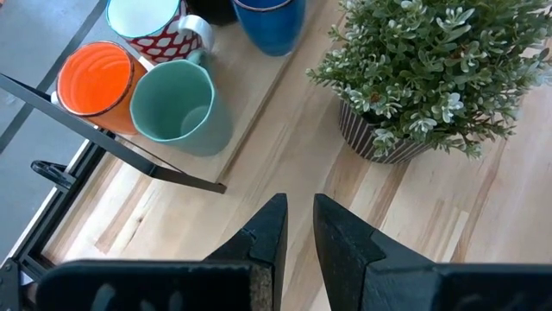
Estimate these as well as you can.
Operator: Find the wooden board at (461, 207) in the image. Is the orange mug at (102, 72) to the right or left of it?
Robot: left
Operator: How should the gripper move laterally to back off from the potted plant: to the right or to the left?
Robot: left
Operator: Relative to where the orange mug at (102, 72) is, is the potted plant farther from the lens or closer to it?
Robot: closer
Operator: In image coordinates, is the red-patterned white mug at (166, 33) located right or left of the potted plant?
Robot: left
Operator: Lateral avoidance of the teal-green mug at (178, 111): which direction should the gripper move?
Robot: right
